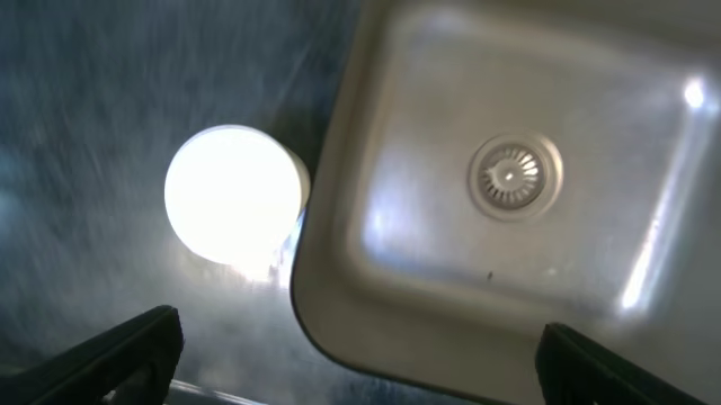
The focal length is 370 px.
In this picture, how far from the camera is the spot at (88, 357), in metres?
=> about 0.068 metres
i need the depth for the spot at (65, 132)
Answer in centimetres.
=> about 29.0 centimetres
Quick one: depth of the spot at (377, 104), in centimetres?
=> about 28.5 centimetres
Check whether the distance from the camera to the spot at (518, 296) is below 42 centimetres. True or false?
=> true
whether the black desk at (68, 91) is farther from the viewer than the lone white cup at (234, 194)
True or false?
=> true
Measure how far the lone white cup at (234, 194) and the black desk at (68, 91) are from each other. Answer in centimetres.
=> about 19.7 centimetres
